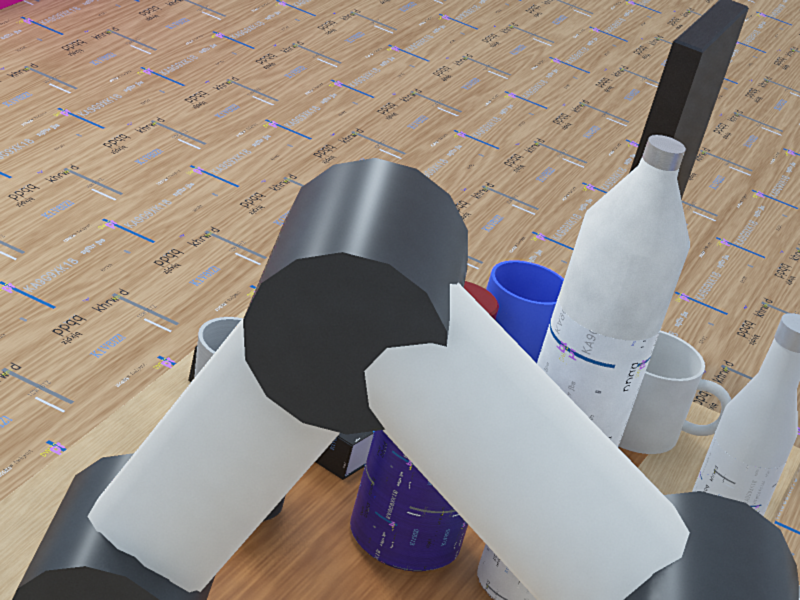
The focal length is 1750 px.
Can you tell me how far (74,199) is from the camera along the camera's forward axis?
324.0cm

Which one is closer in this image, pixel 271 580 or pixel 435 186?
pixel 435 186

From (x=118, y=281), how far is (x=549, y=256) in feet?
2.980

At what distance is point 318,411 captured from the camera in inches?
35.21

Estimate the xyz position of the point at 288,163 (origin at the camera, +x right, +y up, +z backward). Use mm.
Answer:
(-227, 278, -3571)

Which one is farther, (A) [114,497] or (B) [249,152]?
(B) [249,152]

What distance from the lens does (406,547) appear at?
1.329 metres

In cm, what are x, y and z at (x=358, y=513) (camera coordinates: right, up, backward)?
(-3.2, -16.4, -135.0)

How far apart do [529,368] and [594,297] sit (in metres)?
0.538

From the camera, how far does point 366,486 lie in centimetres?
133.6

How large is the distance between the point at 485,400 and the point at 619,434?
0.647 m

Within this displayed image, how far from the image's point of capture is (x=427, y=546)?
1330 mm

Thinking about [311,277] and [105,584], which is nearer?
[311,277]

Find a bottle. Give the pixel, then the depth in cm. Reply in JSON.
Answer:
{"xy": [757, 427], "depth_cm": 136.2}

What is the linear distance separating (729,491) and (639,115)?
114.96 inches

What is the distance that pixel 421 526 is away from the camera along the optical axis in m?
1.319

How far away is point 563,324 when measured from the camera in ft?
4.702

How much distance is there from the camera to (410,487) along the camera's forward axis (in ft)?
4.275
